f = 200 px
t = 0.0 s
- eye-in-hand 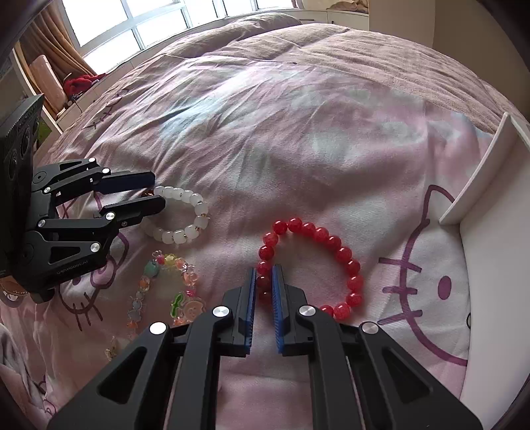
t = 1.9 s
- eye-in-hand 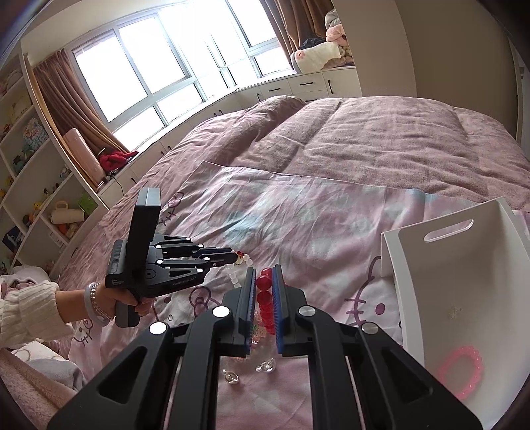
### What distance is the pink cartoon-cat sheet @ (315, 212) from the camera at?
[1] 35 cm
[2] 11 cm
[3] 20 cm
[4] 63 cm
1

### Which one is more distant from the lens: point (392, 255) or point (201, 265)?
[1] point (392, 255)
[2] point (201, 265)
2

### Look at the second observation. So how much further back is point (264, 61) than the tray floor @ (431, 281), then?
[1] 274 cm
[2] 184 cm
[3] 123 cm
2

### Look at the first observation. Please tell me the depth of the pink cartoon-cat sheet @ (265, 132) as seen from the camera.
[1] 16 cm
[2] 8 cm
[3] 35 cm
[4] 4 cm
1

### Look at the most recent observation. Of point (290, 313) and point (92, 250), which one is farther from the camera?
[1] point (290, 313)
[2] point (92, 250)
2

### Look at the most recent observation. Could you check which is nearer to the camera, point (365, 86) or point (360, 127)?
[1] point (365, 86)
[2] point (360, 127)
2

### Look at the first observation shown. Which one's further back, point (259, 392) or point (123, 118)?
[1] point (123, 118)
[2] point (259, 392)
1

